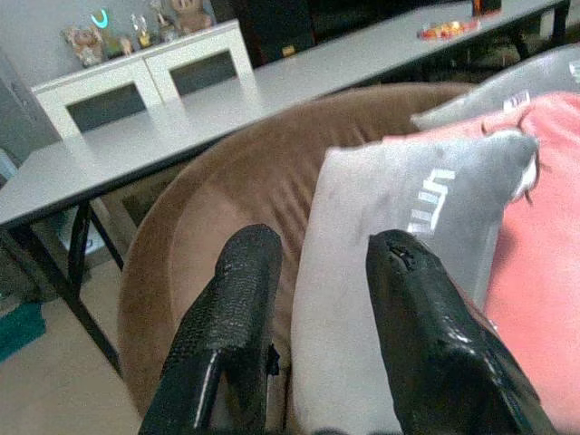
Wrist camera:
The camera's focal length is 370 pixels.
Estimate the distance between the camera and the spot at (562, 364).
38.2 centimetres

How far off is the spot at (562, 168) from whoever took this picture?
39.0 centimetres

Depth reading at the spot at (400, 50)?
97.3 centimetres

